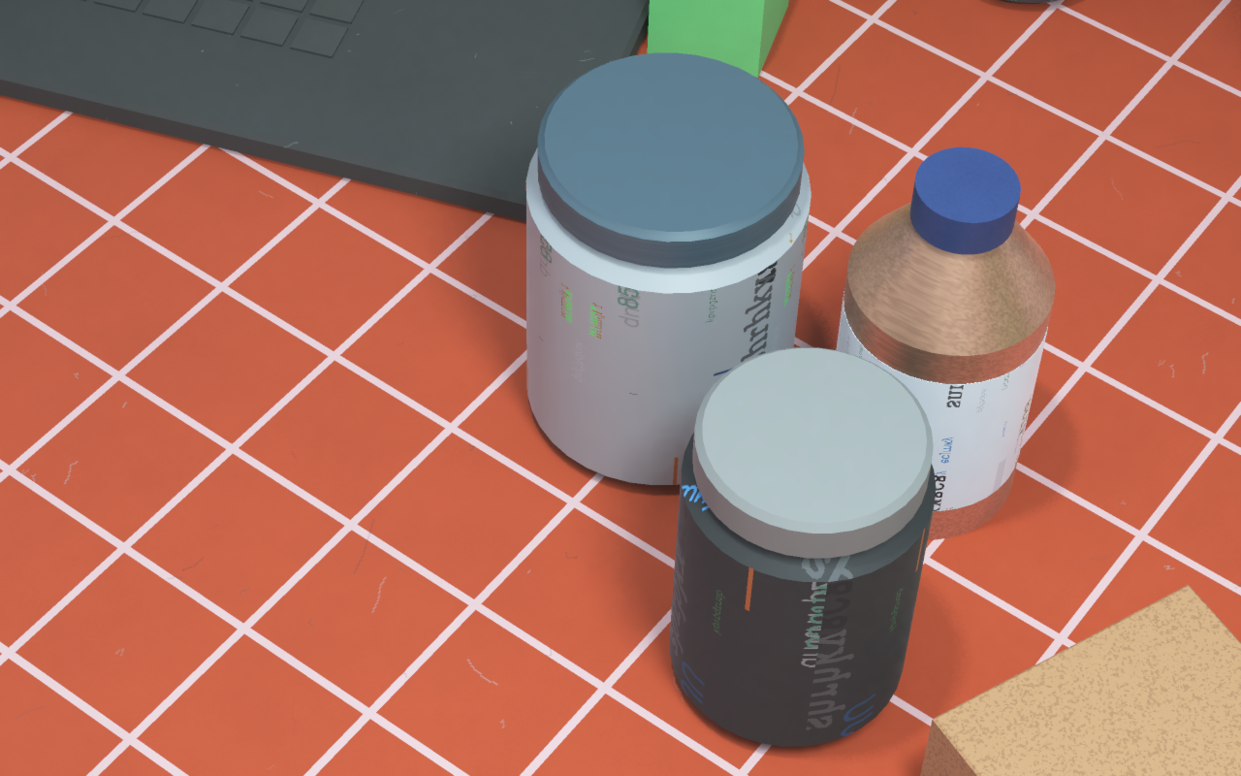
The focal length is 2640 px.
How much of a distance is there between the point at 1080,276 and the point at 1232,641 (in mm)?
186

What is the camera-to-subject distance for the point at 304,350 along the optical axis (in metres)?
0.867

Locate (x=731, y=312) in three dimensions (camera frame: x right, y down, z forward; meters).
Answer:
(0.032, -0.022, 0.771)

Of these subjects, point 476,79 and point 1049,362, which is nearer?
point 1049,362

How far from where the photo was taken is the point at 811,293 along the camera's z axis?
88.9 cm

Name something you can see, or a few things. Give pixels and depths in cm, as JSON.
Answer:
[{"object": "bottle", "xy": [956, 323], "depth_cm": 75.3}]

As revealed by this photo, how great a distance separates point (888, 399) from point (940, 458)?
0.078 metres

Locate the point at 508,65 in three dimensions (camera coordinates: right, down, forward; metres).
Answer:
(-0.040, -0.115, 0.940)

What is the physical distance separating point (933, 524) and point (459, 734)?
0.532 ft

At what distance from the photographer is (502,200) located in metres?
0.900

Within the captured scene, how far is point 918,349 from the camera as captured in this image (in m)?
0.757

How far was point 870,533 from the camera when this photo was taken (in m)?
0.697

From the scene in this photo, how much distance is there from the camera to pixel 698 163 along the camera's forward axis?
30.09 inches

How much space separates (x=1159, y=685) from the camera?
0.738 m

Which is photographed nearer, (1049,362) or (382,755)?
(382,755)

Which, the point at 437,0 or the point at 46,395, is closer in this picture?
the point at 46,395

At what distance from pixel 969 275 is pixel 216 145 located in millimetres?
301

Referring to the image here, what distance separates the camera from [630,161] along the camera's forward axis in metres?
0.764
